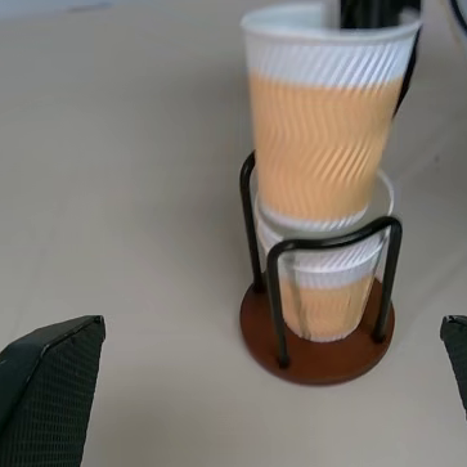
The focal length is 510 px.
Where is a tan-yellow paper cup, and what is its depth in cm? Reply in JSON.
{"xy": [324, 81], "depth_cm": 19.4}
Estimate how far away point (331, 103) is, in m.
0.200
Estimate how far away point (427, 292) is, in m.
0.349
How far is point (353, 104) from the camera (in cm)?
20.1
